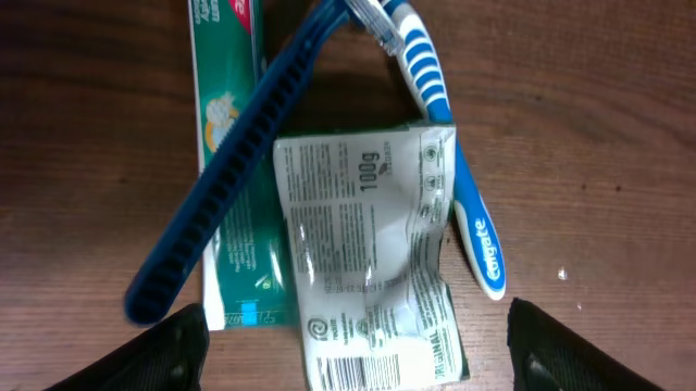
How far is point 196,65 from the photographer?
10.3 centimetres

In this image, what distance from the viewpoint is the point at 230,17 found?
3.95 inches

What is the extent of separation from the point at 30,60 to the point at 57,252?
63 millimetres

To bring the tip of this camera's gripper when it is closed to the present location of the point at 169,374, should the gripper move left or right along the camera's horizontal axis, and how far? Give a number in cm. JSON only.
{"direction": "left", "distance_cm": 3.9}

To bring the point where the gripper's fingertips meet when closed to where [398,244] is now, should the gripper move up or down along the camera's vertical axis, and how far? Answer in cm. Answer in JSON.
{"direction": "up", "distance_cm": 2.0}

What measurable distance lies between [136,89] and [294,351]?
0.360ft

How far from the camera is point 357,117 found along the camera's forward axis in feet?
0.427

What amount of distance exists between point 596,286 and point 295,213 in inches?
5.67

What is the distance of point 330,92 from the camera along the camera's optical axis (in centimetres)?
12.7

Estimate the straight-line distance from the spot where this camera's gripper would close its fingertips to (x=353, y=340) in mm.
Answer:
13

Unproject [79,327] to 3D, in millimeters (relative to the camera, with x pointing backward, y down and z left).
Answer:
(-123, 47, 93)

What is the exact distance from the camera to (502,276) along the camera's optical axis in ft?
0.461

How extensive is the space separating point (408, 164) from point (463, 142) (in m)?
0.050

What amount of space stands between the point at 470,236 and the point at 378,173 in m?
0.057

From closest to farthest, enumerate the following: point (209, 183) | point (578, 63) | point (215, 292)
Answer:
1. point (209, 183)
2. point (215, 292)
3. point (578, 63)

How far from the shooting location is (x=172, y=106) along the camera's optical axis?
119mm

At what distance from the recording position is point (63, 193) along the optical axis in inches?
4.60

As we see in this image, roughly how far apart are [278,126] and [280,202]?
0.023 meters

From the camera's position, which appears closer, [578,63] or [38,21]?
[38,21]

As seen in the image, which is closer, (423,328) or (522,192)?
(423,328)

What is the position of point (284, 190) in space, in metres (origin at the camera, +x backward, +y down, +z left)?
(-0.101, -0.001, 0.017)

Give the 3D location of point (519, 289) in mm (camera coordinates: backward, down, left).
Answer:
(-151, 41, -75)

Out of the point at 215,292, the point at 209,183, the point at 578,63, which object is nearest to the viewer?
the point at 209,183

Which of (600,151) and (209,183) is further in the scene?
(600,151)

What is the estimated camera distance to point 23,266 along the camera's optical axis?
0.117 meters

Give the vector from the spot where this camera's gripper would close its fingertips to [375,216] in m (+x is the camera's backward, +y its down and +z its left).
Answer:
(-0.004, -0.029, -0.009)

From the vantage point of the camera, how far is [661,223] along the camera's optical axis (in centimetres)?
15.9
